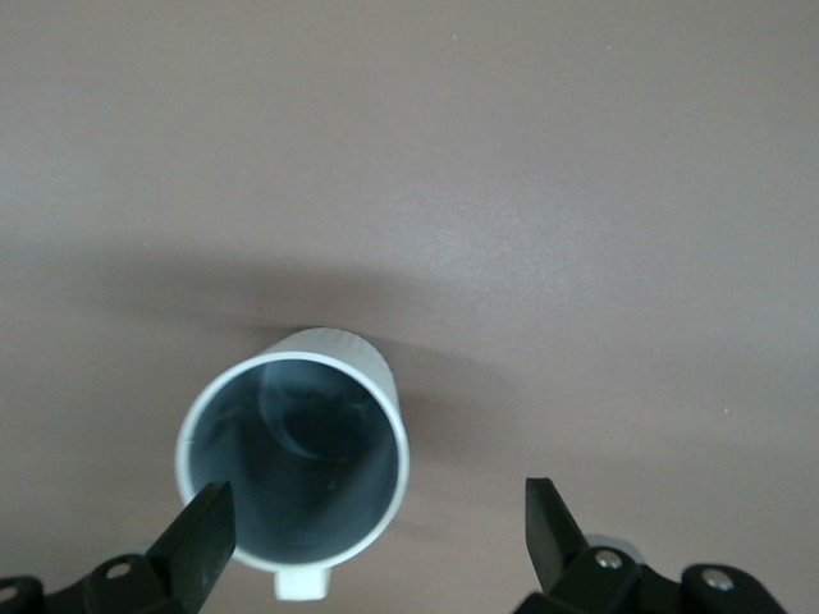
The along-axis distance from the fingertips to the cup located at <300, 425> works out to 10.0 cm.
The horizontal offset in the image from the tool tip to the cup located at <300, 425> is 4.9 cm left.
